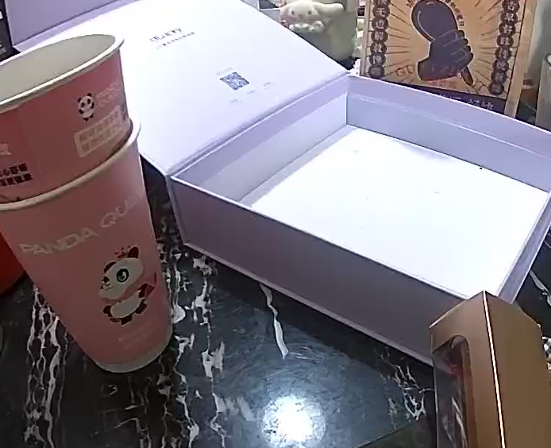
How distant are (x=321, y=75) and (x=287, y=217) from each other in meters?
0.154

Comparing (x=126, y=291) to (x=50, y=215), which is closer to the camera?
(x=50, y=215)

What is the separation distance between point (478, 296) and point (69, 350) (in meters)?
0.248

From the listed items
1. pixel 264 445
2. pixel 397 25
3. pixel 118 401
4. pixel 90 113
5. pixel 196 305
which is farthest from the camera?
pixel 397 25

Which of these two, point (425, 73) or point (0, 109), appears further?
point (425, 73)

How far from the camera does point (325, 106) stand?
1.456ft

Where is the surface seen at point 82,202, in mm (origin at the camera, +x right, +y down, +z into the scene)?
(-81, -12, 194)

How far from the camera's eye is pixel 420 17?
1.330 feet

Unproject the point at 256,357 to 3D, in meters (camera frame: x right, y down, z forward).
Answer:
(-0.011, 0.076, 0.273)

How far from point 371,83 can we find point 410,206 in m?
0.141

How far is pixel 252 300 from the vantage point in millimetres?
310

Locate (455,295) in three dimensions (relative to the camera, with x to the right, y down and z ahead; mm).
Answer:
(85, 32, 219)

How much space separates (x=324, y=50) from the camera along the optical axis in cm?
61.5

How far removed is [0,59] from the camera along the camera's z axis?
372 mm

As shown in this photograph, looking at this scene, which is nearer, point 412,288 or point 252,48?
point 412,288

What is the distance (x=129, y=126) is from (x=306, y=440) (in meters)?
0.174

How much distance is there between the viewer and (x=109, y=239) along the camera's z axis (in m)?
0.215

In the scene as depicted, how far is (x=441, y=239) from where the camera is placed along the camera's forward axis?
335 millimetres

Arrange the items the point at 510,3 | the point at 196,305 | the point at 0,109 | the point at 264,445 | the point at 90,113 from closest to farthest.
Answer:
1. the point at 0,109
2. the point at 90,113
3. the point at 264,445
4. the point at 196,305
5. the point at 510,3

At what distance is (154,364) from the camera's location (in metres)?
0.276

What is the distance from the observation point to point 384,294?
0.825 feet

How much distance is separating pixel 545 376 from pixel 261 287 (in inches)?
7.40

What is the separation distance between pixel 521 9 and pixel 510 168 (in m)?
0.149
